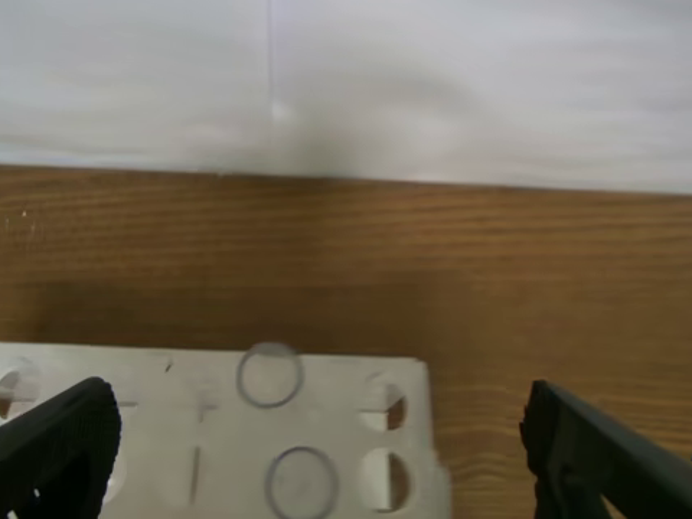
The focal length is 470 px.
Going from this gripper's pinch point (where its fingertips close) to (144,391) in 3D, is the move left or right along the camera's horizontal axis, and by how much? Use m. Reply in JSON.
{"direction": "left", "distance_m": 0.062}

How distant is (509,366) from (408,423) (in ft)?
0.412

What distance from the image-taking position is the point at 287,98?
255 mm

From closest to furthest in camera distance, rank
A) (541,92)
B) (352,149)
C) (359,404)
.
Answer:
(359,404) < (541,92) < (352,149)

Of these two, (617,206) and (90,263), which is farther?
(617,206)

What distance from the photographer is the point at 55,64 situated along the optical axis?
22.9cm

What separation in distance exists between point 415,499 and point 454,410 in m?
0.101

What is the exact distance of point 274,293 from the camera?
0.269 m

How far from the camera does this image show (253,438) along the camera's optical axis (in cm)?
15.1

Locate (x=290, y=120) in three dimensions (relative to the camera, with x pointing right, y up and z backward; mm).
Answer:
(-32, 80, -269)

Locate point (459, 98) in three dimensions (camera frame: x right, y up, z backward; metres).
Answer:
(0.061, 0.087, -0.260)

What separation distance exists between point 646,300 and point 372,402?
8.78 inches

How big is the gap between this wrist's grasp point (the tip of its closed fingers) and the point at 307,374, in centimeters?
6.6

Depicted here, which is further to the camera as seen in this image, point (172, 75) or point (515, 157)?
point (515, 157)

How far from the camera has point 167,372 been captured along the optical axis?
0.510ft

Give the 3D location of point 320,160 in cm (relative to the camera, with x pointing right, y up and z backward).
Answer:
(-1.6, 6.3, -29.9)

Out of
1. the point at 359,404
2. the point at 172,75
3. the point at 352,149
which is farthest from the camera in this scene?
the point at 352,149

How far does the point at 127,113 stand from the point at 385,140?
149 millimetres

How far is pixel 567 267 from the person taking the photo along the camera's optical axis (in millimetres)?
302

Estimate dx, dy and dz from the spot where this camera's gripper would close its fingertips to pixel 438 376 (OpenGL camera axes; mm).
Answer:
(55, -34, -160)

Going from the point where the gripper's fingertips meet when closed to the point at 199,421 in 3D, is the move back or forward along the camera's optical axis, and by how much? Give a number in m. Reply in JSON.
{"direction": "forward", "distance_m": 0.054}

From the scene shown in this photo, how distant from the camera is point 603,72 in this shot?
249 mm

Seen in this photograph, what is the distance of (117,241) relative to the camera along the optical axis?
272 mm

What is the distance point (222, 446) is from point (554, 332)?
0.678 feet

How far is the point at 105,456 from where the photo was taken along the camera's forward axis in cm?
8.7

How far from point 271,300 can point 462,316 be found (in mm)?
110

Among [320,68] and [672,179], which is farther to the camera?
[672,179]
